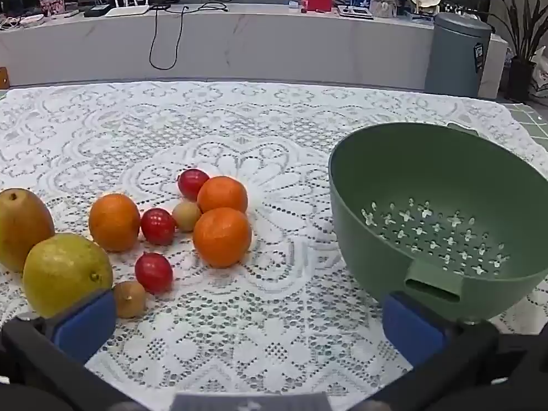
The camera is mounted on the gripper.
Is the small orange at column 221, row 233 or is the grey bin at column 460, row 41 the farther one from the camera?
grey bin
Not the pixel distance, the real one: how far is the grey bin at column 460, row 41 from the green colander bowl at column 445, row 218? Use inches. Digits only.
54.5
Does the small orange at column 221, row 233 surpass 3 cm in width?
yes
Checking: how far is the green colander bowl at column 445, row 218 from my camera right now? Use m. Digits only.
0.370
